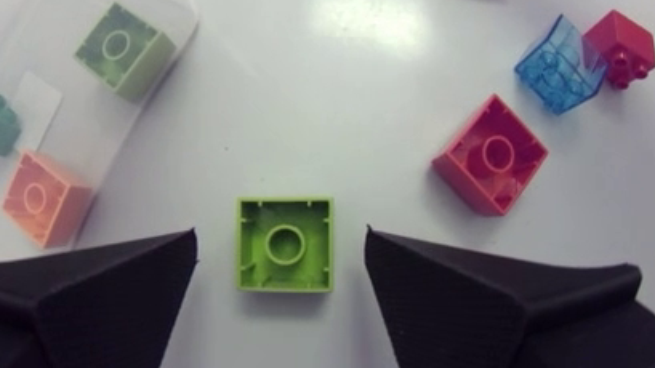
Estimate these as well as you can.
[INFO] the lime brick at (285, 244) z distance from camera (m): 0.120
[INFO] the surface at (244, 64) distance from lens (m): 0.145
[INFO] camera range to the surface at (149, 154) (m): 0.141
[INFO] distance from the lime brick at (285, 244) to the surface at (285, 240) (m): 0.001
